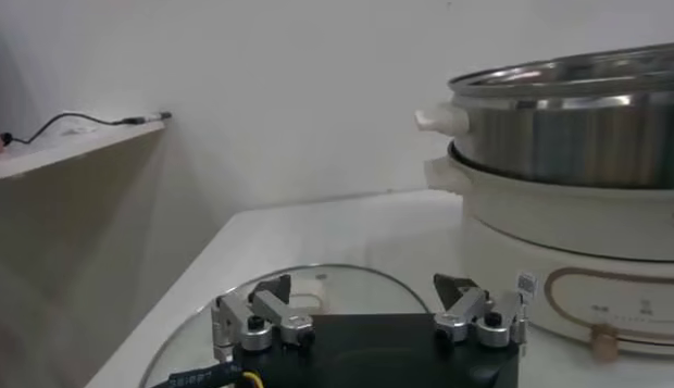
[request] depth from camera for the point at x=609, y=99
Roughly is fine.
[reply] 22 centimetres
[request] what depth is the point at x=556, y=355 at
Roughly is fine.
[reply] 30 centimetres
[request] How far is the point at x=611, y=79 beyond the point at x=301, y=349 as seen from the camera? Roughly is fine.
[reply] 7 centimetres
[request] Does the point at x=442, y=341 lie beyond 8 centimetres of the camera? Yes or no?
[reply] yes
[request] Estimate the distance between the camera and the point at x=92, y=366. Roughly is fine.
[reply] 94 centimetres
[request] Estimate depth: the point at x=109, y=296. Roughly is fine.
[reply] 86 centimetres
